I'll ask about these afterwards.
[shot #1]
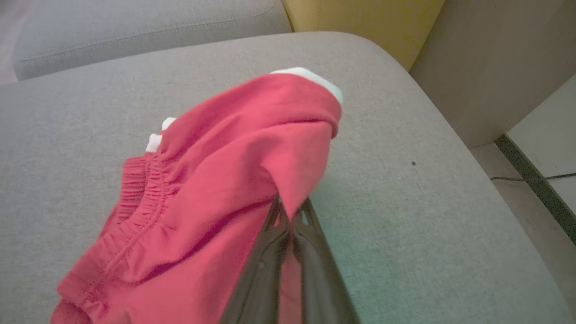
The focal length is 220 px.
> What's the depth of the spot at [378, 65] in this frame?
306 millimeters
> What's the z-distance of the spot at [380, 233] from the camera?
179 millimeters
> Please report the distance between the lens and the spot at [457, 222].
188 millimeters
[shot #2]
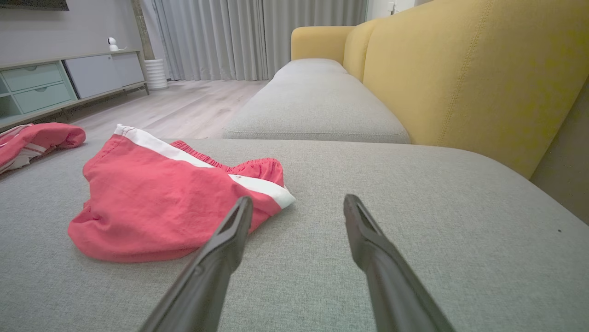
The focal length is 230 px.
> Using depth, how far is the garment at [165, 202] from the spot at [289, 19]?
3721 millimeters
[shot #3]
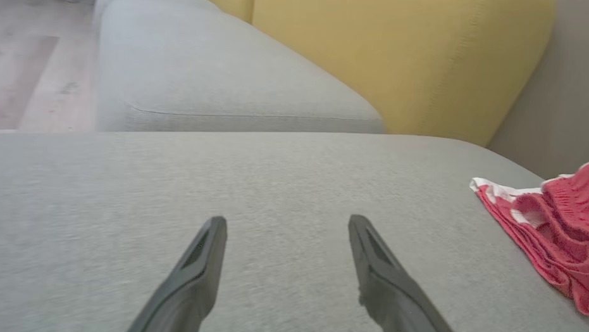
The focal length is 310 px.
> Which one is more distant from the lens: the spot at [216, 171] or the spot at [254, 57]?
the spot at [254, 57]
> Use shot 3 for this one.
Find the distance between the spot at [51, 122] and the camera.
986 millimeters
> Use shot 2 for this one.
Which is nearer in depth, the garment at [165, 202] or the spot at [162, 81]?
the garment at [165, 202]
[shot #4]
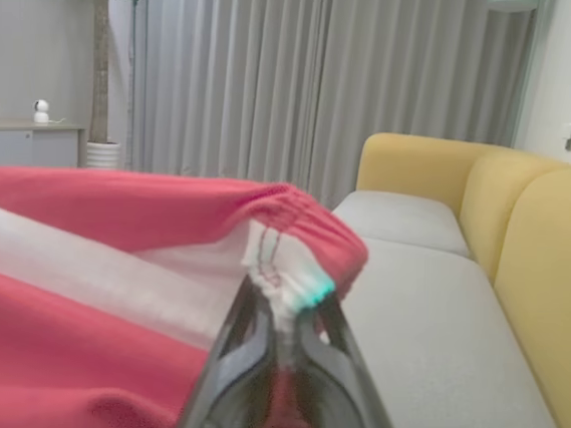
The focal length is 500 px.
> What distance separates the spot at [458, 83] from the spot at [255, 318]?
3789 millimeters
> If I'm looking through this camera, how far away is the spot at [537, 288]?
1085 millimeters
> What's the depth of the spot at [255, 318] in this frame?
87 millimeters
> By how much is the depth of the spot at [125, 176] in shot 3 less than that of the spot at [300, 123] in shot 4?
3626 millimeters
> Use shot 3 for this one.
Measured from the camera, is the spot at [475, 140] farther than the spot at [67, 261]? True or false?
true
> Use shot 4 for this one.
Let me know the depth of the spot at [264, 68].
3870 millimeters
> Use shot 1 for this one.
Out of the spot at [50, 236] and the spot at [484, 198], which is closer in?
the spot at [50, 236]
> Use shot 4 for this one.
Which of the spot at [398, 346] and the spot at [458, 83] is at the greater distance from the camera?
the spot at [458, 83]
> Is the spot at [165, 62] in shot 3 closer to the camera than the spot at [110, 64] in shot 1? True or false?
false
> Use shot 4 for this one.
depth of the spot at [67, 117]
3470 millimeters
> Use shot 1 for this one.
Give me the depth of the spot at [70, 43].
377 millimeters
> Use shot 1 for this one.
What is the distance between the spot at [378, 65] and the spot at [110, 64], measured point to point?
359 millimeters
